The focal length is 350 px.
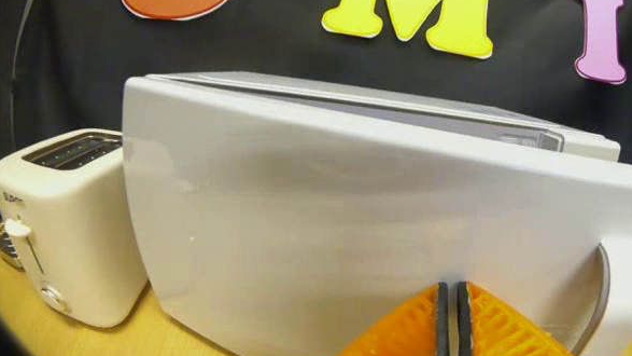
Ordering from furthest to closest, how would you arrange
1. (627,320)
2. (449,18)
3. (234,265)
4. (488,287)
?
(449,18), (234,265), (488,287), (627,320)

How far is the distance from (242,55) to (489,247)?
570 mm

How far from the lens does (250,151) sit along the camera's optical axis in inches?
5.90

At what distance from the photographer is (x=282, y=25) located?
0.565 metres

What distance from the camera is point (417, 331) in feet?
0.354

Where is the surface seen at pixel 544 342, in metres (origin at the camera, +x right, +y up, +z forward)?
(0.065, -0.064, 0.082)

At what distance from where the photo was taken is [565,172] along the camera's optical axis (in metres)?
0.106

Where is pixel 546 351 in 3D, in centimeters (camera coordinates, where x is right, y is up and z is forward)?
(6.2, -6.5, 7.7)

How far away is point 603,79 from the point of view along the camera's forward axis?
0.555 meters

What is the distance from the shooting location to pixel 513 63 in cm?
56.5

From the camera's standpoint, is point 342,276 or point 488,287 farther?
point 342,276

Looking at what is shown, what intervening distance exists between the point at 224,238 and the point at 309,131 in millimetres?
79

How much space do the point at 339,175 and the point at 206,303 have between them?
5.47 inches

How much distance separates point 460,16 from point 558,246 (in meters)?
0.605

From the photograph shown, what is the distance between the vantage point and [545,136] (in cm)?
21.4

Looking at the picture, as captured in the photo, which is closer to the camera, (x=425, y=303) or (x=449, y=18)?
(x=425, y=303)

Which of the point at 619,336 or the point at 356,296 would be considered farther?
the point at 356,296

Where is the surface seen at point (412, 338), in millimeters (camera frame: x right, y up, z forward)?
(27, -63, 104)

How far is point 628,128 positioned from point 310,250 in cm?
90.6

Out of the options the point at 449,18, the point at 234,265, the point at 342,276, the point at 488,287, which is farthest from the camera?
the point at 449,18

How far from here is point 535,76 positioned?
56.6cm

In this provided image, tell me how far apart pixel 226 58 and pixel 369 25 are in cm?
27.0

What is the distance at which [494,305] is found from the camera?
11.3 centimetres
